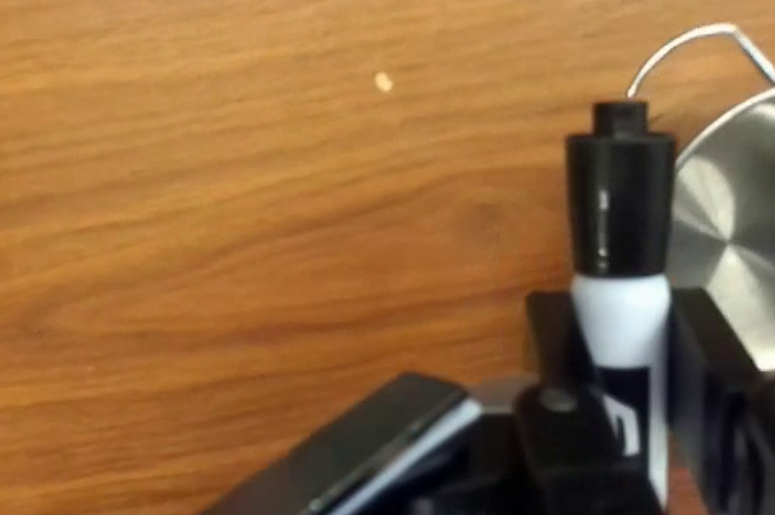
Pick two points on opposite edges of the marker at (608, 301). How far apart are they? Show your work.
True span ≈ 1.6 cm
Edge pixels: (574, 301), (670, 301)
Span in the image = 670 - 574 = 96 px
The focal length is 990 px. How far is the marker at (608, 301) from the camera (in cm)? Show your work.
Distance = focal length · true span / span in the image = 990 · 1.6 / 96 = 16.5 cm
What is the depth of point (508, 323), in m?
0.298
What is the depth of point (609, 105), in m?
0.154
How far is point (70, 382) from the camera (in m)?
0.288
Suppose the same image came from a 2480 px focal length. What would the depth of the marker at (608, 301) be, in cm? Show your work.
Distance = focal length · true span / span in the image = 2480 · 1.6 / 96 = 41.3 cm
